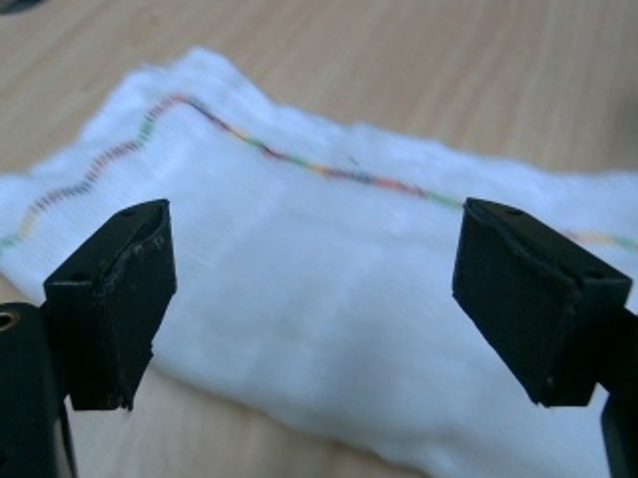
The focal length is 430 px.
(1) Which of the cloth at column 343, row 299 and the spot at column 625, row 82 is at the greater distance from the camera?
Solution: The spot at column 625, row 82
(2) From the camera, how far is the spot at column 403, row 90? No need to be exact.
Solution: 219 mm
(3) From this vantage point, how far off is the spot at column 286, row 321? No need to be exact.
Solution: 160 mm
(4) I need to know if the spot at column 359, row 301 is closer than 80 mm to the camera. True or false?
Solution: False
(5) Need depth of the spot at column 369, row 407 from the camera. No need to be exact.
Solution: 146 mm
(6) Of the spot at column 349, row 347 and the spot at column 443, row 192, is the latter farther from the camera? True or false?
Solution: True
